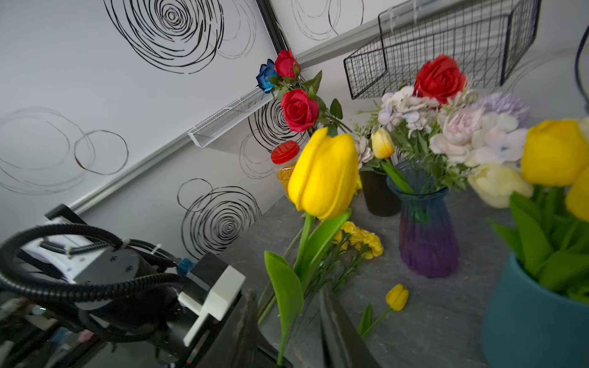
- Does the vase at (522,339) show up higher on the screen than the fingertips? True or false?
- False.
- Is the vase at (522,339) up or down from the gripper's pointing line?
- Move the gripper down.
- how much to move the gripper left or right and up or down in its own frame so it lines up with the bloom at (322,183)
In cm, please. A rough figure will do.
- Move 2 centimeters right and 4 centimeters up.
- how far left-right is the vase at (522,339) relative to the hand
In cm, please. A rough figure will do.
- 26 centimeters right, more or less.
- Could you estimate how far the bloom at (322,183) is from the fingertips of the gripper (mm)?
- About 54 millimeters.
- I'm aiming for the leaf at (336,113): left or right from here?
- Right for the leaf at (336,113).
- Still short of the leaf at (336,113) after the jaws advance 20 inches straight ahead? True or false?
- false
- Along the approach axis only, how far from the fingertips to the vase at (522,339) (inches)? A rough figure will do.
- Approximately 3 inches.
